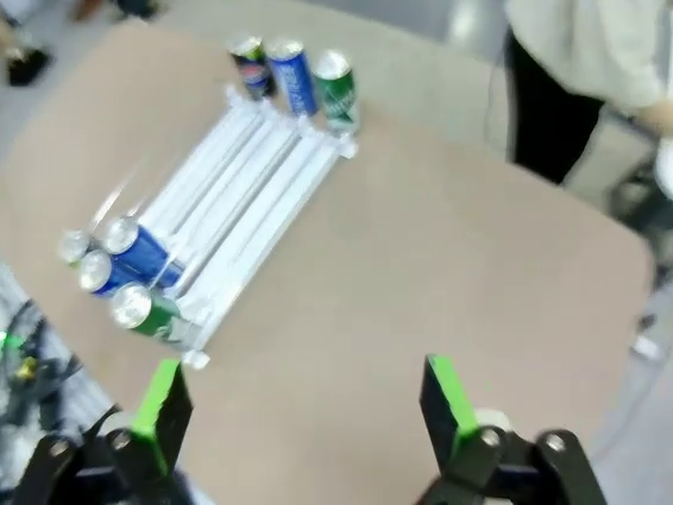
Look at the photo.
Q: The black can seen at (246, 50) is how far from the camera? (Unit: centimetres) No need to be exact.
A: Approximately 60 cm.
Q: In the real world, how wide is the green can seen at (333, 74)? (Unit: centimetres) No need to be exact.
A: Probably around 5 cm.
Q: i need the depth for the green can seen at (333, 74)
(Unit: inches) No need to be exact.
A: It's roughly 21 in from the lens.
